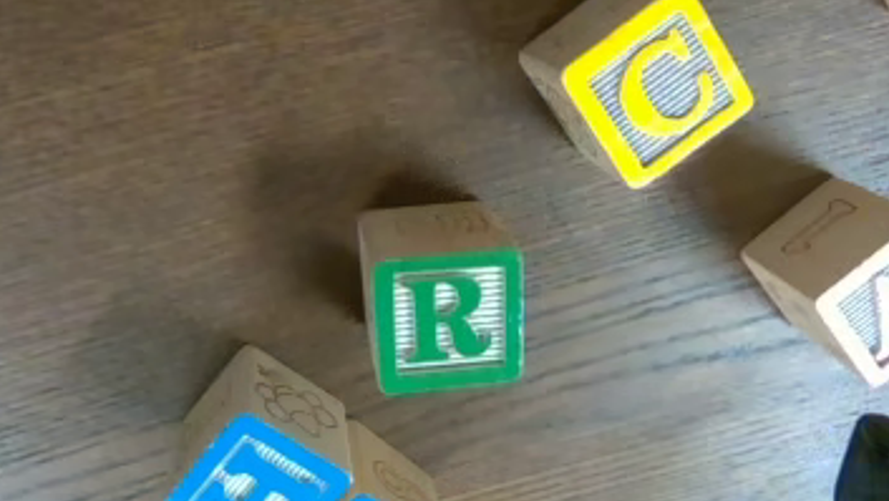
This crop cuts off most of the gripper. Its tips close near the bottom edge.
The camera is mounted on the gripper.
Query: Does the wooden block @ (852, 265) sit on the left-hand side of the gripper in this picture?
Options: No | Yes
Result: No
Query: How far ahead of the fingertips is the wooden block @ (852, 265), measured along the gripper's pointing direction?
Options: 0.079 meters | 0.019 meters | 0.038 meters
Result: 0.079 meters
